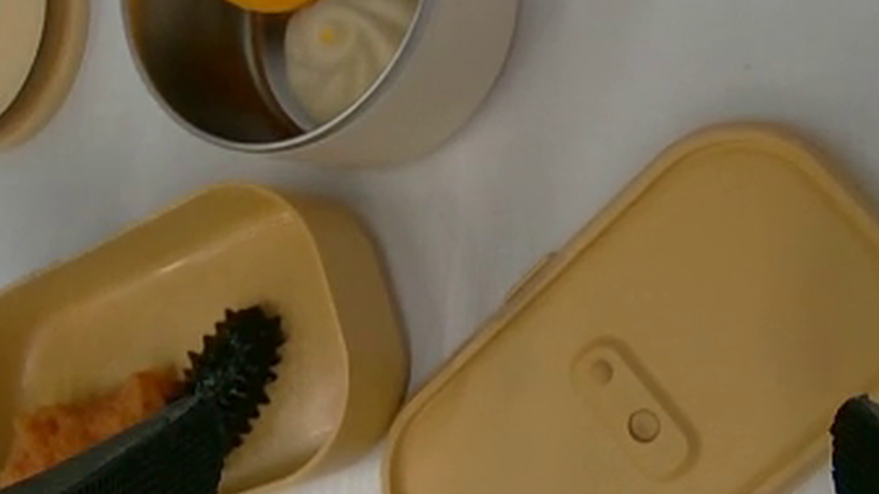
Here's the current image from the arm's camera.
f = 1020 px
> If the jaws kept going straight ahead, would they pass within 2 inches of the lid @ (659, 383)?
No.
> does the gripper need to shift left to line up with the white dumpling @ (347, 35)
Yes.
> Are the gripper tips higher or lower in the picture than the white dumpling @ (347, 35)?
Lower.
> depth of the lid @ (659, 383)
Approx. 12.2 inches.
